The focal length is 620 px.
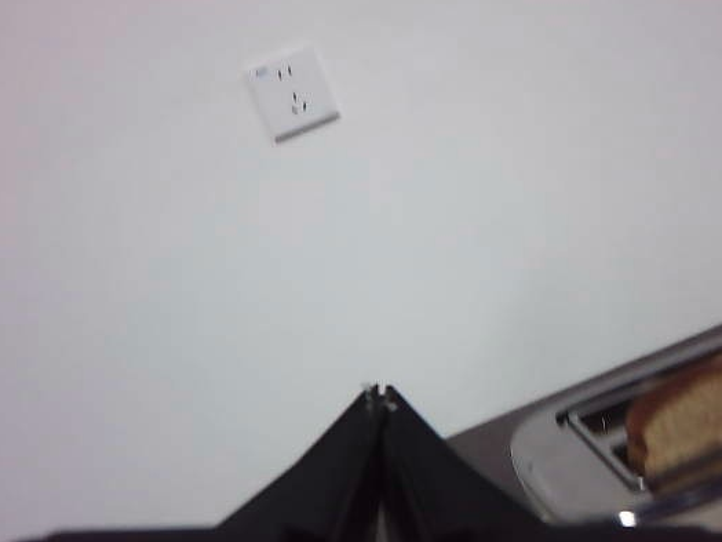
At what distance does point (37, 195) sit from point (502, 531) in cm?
80.5

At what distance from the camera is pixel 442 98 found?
30.57 inches

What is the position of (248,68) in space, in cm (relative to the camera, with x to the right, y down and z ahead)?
(-13.2, -24.0, 75.0)

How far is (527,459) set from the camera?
0.444 m

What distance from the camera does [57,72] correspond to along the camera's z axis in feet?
2.412

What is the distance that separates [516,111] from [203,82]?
0.383 m

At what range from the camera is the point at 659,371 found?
51.5 cm

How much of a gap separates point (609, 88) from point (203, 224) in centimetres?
53.6

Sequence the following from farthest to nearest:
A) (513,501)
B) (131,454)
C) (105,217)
1. (131,454)
2. (105,217)
3. (513,501)

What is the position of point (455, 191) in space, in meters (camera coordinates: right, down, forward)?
(0.121, -0.102, 0.796)

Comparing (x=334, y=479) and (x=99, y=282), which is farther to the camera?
(x=99, y=282)

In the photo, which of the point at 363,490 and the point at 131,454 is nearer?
the point at 363,490

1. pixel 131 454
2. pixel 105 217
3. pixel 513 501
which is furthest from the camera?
pixel 131 454

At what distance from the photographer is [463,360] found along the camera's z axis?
2.745ft

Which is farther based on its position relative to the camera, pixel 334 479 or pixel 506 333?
pixel 506 333

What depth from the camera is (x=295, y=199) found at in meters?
0.781

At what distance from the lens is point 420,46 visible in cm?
76.4

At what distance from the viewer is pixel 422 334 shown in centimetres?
82.5

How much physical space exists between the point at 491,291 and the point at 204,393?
39.5 centimetres

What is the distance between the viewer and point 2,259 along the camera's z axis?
75.7cm

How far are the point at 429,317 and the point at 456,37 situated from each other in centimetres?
35.1

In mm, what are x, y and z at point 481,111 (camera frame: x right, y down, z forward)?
(151, -200, 783)

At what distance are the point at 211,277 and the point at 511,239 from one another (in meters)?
0.387
